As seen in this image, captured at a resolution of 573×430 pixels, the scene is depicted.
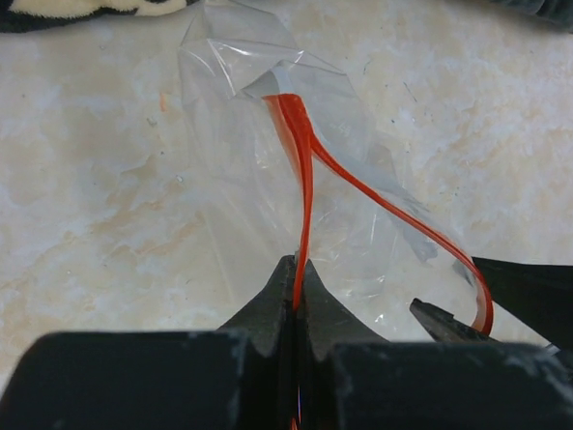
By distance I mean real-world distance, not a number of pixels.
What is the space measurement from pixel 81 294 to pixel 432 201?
0.330 m

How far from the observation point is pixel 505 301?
19.5cm

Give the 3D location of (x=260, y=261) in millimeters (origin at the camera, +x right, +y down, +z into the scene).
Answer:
(-22, 39, 319)

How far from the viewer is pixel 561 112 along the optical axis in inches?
18.67

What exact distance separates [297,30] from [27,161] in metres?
0.239

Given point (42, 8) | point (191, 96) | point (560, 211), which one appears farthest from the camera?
point (560, 211)

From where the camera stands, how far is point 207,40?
0.289 metres

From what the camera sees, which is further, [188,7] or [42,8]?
[188,7]

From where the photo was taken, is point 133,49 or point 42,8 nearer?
point 42,8

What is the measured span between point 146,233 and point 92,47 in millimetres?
140

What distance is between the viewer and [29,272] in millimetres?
258

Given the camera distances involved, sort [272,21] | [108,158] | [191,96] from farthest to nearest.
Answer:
1. [272,21]
2. [191,96]
3. [108,158]

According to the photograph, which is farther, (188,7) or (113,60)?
(188,7)

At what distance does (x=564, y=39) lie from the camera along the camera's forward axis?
0.478m

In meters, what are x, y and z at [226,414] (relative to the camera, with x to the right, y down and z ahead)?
(-0.005, 0.018, 0.033)

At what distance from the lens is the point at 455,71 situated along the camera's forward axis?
1.333 ft

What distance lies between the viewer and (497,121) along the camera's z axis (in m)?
0.429

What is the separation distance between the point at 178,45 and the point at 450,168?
0.293 metres

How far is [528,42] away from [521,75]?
4.6 centimetres

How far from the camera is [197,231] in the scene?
301 millimetres

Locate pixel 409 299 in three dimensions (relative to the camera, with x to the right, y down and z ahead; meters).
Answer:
(0.124, 0.085, 0.377)

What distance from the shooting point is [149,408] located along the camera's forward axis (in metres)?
0.031

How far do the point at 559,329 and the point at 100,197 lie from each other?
292 millimetres
